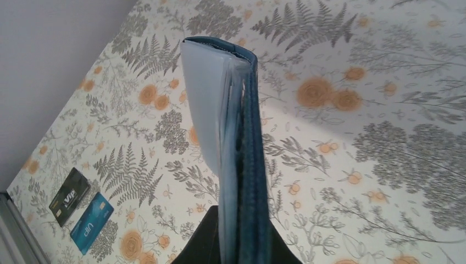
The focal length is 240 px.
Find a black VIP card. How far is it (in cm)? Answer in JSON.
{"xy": [75, 187], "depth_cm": 42.5}
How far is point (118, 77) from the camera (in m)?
0.478
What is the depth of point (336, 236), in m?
0.256
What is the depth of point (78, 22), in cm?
50.5
